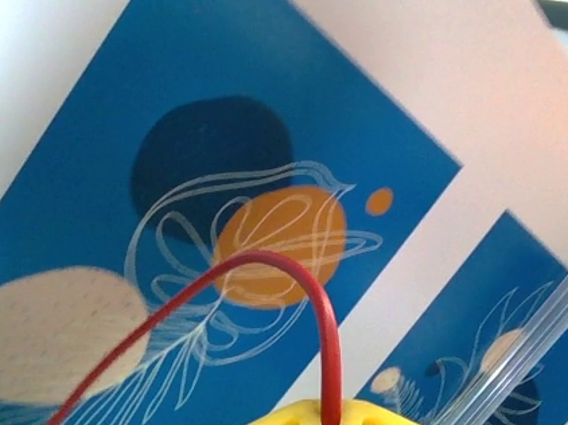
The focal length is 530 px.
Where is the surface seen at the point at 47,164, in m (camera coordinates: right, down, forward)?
(-0.192, -0.039, 0.448)

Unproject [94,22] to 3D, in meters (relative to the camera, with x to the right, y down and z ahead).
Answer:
(-0.142, -0.144, 0.416)

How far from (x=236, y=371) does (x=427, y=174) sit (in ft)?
1.097

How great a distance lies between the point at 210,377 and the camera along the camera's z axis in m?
0.632

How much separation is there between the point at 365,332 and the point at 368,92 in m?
0.335

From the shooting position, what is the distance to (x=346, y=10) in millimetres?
494

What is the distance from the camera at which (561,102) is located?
67.1cm

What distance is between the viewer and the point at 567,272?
2.838ft

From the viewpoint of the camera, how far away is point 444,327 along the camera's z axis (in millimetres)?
785

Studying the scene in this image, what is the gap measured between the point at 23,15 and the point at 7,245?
0.189 metres

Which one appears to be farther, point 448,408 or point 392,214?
point 448,408

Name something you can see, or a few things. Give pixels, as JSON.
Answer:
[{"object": "thin red cable", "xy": [226, 265]}]

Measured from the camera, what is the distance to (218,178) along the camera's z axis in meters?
0.518

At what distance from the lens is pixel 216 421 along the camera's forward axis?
67.1 centimetres

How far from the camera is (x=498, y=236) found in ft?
2.427

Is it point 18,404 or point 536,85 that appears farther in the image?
point 536,85

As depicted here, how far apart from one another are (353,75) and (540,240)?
45.4cm

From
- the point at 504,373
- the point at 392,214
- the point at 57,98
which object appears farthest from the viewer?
the point at 504,373
